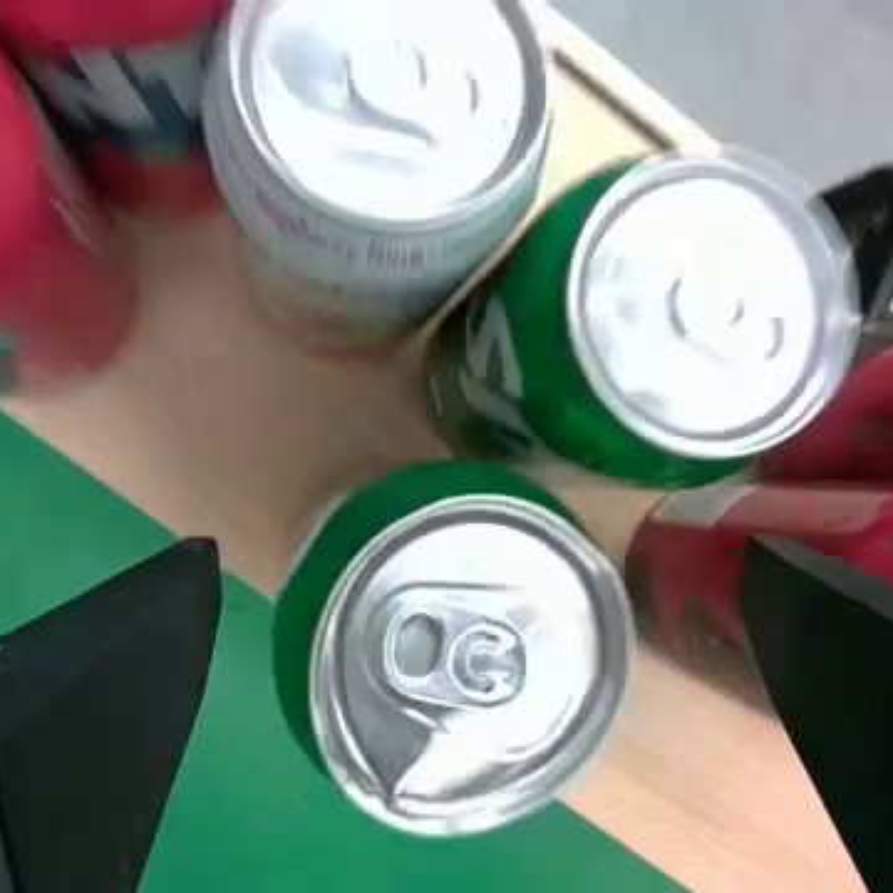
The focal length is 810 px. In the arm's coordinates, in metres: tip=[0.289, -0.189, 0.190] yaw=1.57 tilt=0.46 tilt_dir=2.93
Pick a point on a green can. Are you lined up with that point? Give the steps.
Green can: pixel (465, 651)
Spot straight below the gripper: (472, 565)
Offset right in the picture ≈ -0.002 m
Offset up in the picture ≈ -0.014 m
Picture right, in the arm's axes = (cos(yaw), sin(yaw)) = (cos(1.57), sin(1.57)) = (0.001, 1.000)
Picture up, in the arm's axes = (-sin(yaw), cos(yaw)) = (-1.000, 0.001)
Move = offset right × picture right + offset up × picture up = -0.002 × (0.001, 1.000) + (-0.014) × (-1.000, 0.001) = (0.014, -0.002) m
Target = tip + move = (0.289, -0.189) + (0.014, -0.002) = (0.303, -0.191) m
Length of the move = √(0.014² + (-0.002)²) = 0.014 m
Lined up (within 0.02 m)? 0.014 < 0.02, so yes
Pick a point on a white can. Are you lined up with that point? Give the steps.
White can: pixel (373, 135)
Spot straight below the gripper: (472, 565)
Offset right in the picture ≈ -0.017 m
Offset up in the picture ≈ 0.070 m
Picture right, in the arm's axes = (cos(yaw), sin(yaw)) = (cos(1.57), sin(1.57)) = (0.001, 1.000)
Picture up, in the arm's axes = (-sin(yaw), cos(yaw)) = (-1.000, 0.001)
Move = offset right × picture right + offset up × picture up = -0.017 × (0.001, 1.000) + 0.070 × (-1.000, 0.001) = (-0.070, -0.017) m
Target = tip + move = (0.289, -0.189) + (-0.070, -0.017) = (0.219, -0.206) m
Length of the move = √((-0.070)² + (-0.017)²) = 0.072 m
Lined up (within 0.02 m)? 0.072 ≥ 0.02, so no
